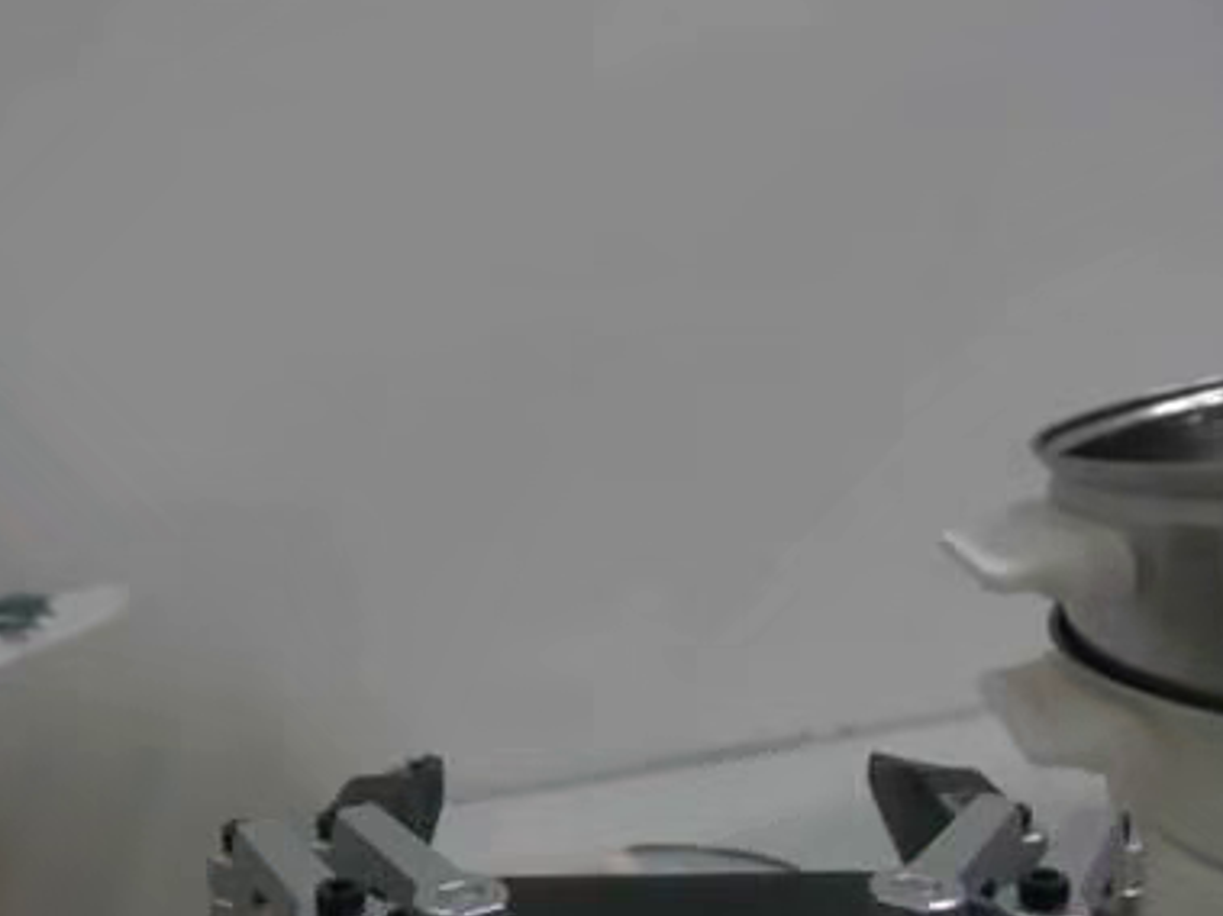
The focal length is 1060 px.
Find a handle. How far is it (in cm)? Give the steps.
Location: (1040, 549)
Opposite edges: (948, 535), (1133, 564)
Span in the image = sqrt((1133 - 948)^2 + (564 - 535)^2) = 187 px
Real span ≈ 6.4 cm
Distance = focal length * real span / span in the image = 1060 * 6.4 / 187 = 36.3 cm
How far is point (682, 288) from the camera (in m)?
0.700
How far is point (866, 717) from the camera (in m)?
0.741
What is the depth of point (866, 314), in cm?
69.4
